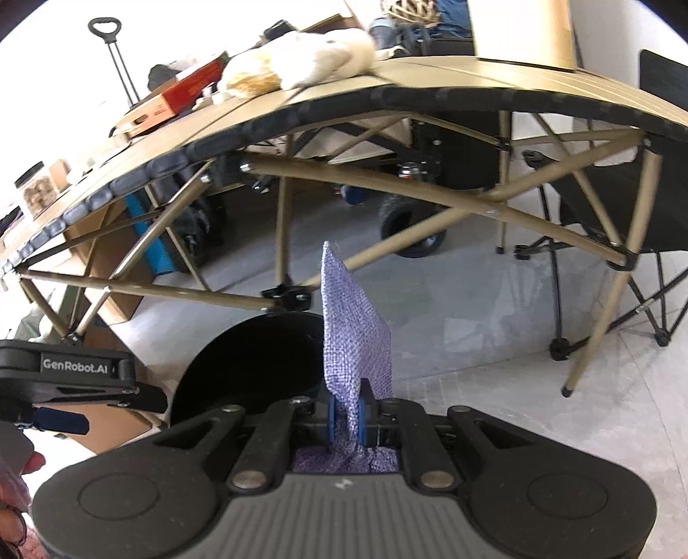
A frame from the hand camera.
The z-distance from the camera to the spot at (501,373) is 54.1 cm.
The z-distance from the camera to the spot at (304,306) is 32.2 cm.
The z-distance from the camera to the spot at (376,429) is 9.0 cm.
The z-distance from the camera to the spot at (170,274) is 105.1 cm.
